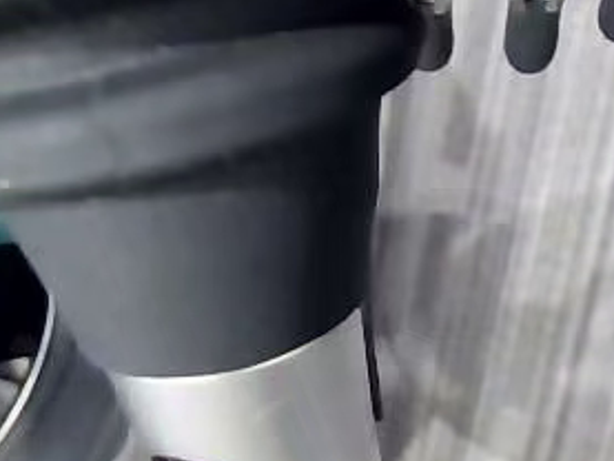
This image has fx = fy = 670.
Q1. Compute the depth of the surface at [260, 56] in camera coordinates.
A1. 53 millimeters.

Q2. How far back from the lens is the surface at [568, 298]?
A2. 552 millimeters.

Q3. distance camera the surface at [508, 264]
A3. 579 millimeters.

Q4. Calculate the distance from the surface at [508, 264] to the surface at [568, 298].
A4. 60 millimeters.

